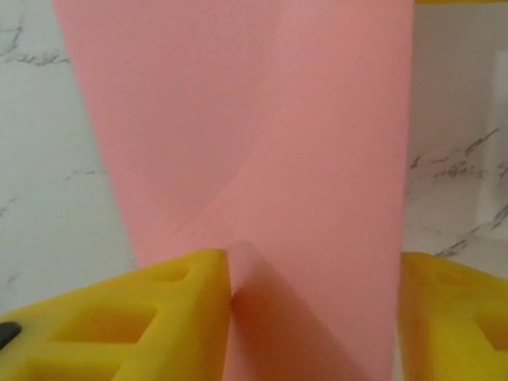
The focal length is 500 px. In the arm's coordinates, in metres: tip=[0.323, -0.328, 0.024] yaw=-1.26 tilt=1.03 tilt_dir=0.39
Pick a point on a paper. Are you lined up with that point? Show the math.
Paper: at (273, 112)
Spot straight below the gripper: (313, 277)
Offset right in the picture: about -0.006 m
Offset up in the picture: about 0.028 m
Picture right, in the arm's axes = (cos(yaw), sin(yaw)) = (cos(-1.26), sin(-1.26)) = (0.306, -0.952)
Picture up, in the arm's axes = (-sin(yaw), cos(yaw)) = (0.952, 0.306)
Move = offset right * picture right + offset up * picture up = -0.006 * (0.306, -0.952) + 0.028 * (0.952, 0.306) = (0.025, 0.014) m
New position = tip + move = (0.323, -0.328) + (0.025, 0.014) = (0.348, -0.314) m
Distance to move = sqrt(0.025^2 + 0.014^2) = 0.029 m
Lined up (within 0.02 m)? 0.029 >= 0.02, so no
